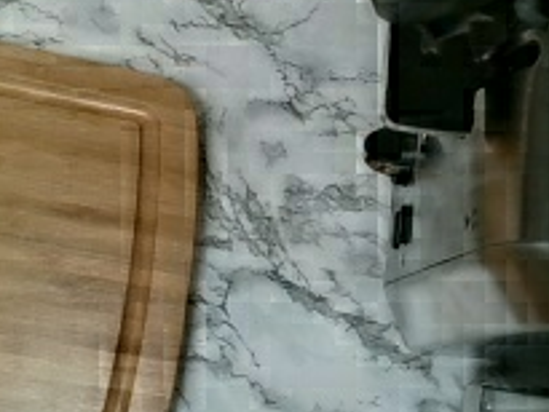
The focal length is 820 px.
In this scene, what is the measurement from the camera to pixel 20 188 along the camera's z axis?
36.3 centimetres

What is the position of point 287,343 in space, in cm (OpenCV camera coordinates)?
(0.6, 6.3, 37.7)

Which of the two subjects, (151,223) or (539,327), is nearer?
(539,327)

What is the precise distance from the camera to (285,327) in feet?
1.241

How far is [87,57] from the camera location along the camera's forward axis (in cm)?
39.3

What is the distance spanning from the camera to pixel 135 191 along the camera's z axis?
1.199 ft

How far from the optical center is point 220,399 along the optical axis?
371mm

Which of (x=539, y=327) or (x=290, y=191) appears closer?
(x=539, y=327)

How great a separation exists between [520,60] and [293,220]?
17.4cm

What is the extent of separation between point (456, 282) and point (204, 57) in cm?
19.1

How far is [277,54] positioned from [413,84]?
6.52 inches

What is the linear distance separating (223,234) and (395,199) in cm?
8.3

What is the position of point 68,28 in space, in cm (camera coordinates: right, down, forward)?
(-9.7, -8.4, 39.5)

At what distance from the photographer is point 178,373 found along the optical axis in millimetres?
373

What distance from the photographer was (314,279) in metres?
0.382

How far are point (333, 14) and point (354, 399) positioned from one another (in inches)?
7.28

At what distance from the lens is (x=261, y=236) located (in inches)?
15.13

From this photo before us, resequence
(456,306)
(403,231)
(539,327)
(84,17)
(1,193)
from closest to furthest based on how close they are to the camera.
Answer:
1. (539,327)
2. (456,306)
3. (403,231)
4. (1,193)
5. (84,17)

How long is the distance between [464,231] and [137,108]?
177 mm

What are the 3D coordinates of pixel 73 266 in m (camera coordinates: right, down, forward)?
(-0.086, 0.026, 0.359)

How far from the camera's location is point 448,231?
0.881ft

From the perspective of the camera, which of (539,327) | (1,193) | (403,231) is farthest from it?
(1,193)
